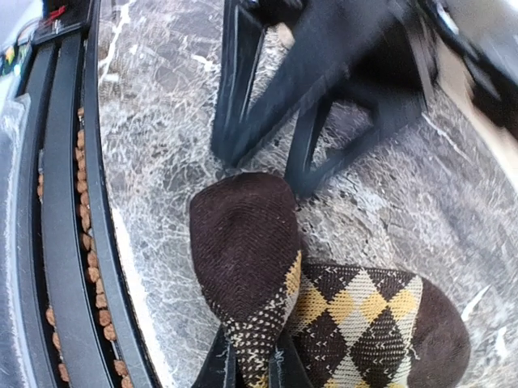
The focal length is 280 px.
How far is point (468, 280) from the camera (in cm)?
12.1
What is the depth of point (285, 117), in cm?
7.9
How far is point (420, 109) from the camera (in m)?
0.104
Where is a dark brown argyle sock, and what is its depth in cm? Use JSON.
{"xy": [244, 220], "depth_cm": 8.8}
